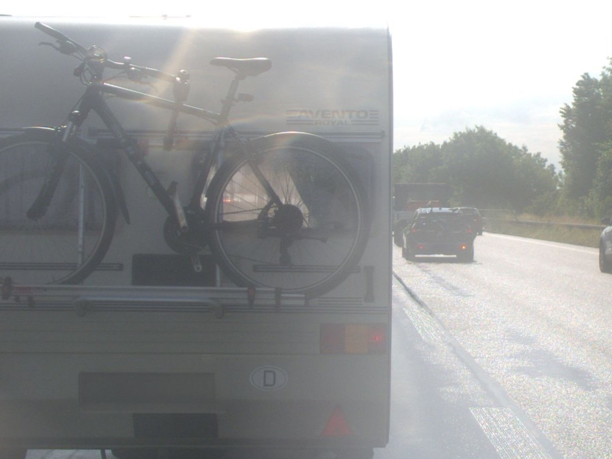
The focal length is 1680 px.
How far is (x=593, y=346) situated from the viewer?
1792 cm

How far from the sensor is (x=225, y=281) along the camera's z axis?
281 inches

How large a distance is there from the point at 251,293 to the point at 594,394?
22.9 ft

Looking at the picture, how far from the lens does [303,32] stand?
8.48 meters

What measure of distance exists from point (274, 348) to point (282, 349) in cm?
5

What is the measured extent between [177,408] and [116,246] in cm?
81

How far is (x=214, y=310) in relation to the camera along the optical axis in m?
6.99

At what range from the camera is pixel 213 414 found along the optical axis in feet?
24.9

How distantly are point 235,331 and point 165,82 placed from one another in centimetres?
112

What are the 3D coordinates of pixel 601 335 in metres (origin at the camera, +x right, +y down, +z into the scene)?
(3.43, 1.22, 19.40)

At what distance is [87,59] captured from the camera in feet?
23.2

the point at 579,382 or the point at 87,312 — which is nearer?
the point at 87,312

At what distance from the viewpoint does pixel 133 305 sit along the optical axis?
275 inches

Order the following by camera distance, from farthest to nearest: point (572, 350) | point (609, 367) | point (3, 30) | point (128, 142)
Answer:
1. point (572, 350)
2. point (609, 367)
3. point (3, 30)
4. point (128, 142)

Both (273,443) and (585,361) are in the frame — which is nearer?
(273,443)

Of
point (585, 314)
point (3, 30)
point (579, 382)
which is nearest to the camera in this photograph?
point (3, 30)

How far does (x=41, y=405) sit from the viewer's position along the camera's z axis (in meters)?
7.41

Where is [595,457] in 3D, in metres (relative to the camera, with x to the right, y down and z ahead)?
(1.76, 1.38, 10.15)

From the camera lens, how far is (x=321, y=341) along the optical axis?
7383 millimetres

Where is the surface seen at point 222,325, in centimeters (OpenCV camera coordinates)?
(-36, 41, 732)

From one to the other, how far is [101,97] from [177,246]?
72 centimetres

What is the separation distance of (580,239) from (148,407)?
63544 mm
